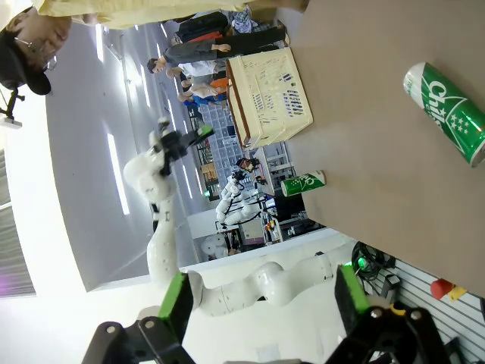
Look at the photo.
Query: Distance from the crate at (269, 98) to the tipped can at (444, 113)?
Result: Approximately 57.1 centimeters
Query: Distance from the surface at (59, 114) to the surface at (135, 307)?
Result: Approximately 199.6 centimeters
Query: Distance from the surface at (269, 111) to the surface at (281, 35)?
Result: Approximately 275.6 centimeters
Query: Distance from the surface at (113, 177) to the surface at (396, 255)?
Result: Approximately 340.4 centimeters
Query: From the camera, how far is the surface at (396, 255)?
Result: Approximately 45.4 centimeters
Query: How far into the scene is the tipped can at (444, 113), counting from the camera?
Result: Approximately 21.5 centimeters
